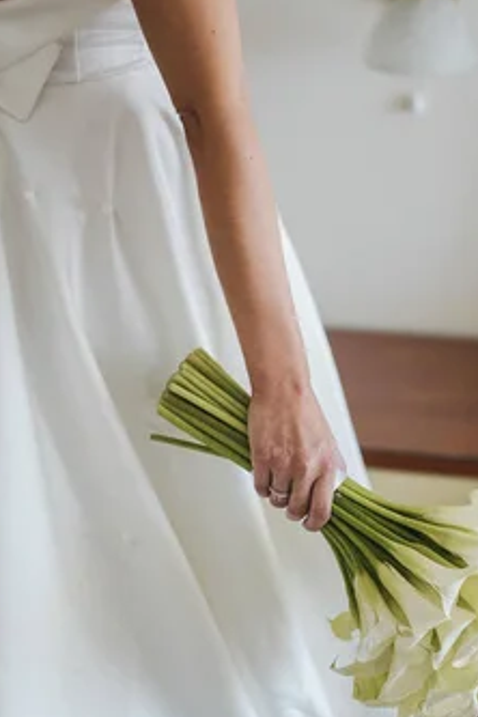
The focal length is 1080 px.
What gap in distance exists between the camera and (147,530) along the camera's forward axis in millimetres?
1013

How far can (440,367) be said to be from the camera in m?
1.80

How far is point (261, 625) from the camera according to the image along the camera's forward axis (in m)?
1.07

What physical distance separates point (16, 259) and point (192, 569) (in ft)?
1.14

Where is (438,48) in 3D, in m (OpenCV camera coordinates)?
(0.28, -0.43, 1.54)

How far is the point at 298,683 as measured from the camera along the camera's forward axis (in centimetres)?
108

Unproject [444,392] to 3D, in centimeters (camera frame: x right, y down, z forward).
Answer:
(33, 6, 172)

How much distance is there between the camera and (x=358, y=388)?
1.74m

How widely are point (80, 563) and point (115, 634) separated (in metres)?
0.08

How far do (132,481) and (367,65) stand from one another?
0.88 metres

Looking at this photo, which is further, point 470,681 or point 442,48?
point 442,48

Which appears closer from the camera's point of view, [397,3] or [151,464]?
[151,464]

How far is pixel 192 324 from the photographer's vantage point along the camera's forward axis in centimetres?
103

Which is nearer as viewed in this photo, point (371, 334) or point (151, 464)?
point (151, 464)

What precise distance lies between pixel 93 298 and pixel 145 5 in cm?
29

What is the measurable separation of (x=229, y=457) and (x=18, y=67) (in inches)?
15.8

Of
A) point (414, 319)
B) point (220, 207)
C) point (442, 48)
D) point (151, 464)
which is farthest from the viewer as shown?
point (414, 319)

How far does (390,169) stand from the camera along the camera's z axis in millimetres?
1786

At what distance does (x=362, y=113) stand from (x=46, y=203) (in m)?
0.87

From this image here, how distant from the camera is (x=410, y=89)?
1726mm

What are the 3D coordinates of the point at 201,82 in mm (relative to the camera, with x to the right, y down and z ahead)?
(-29, -215, 864)

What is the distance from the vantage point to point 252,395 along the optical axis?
3.09 ft

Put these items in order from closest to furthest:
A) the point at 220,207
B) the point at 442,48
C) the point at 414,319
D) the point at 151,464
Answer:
the point at 220,207 < the point at 151,464 < the point at 442,48 < the point at 414,319
